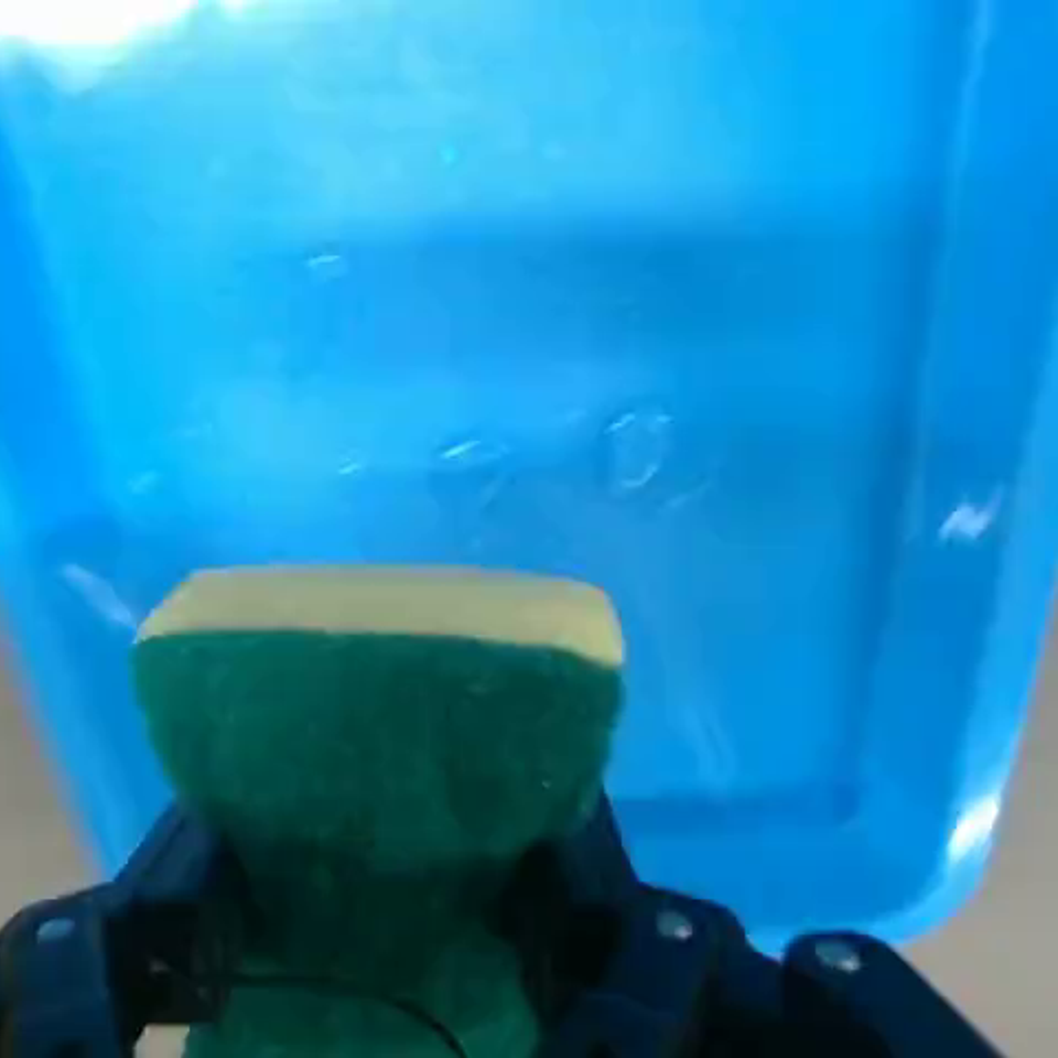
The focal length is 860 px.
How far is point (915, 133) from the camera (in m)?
0.19
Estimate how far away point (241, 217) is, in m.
0.20
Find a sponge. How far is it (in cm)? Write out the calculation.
Pixel: (380, 728)
Edge pixels: (197, 812), (589, 812)
Size in pixels = 589 - 197 = 392 px
Actual size ≈ 5.4 cm
Depth = focal length * actual size / size in pixels = 860 * 5.4 / 392 = 11.8 cm
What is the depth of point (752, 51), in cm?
18.1
